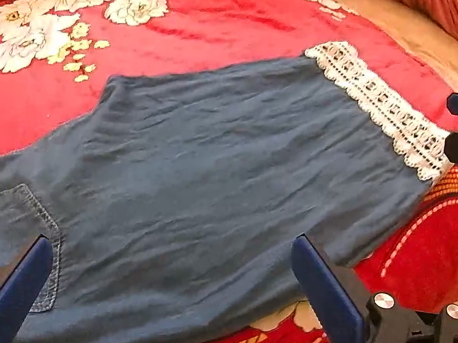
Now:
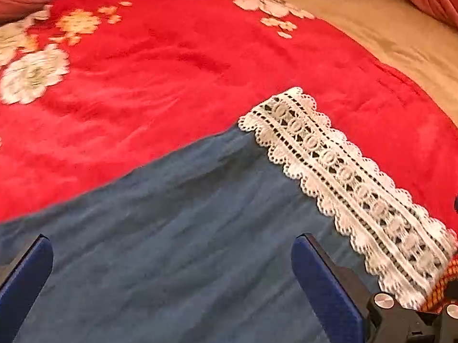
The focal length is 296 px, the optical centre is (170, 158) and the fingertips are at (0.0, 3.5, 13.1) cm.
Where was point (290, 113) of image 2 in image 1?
[339, 53]
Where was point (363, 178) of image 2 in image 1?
[389, 96]
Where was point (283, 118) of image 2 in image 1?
[335, 55]
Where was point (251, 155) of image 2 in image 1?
[313, 71]
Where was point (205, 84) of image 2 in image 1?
[278, 35]
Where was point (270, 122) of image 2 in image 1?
[326, 55]
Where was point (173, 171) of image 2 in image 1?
[262, 68]
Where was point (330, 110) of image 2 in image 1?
[367, 63]
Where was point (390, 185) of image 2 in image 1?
[408, 105]
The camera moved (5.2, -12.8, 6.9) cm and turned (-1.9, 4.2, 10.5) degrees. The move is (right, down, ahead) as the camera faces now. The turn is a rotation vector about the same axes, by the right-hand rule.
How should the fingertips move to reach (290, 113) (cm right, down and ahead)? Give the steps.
Match in image 1: (339, 53)
Lens distortion: too large to triangulate
Estimated depth ≈ 22.8 cm
Right of the camera ≈ 9.9 cm
Down from the camera ≈ -3.7 cm
Offset = (right, down, depth) − fingertips = (9.9, -3.7, 22.8) − (0.0, 3.5, 13.1) = (9.9, -7.2, 9.7) cm
Between the fingers? no
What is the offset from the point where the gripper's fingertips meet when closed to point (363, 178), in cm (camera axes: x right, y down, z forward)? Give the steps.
Match in image 1: (389, 96)
Lens distortion: too large to triangulate
Estimated depth ≈ 18.8 cm
Right of the camera ≈ 14.5 cm
Down from the camera ≈ 1.5 cm
Offset = (right, down, depth) − fingertips = (14.5, 1.5, 18.8) − (0.0, 3.5, 13.1) = (14.5, -2.0, 5.7) cm
Between the fingers? no
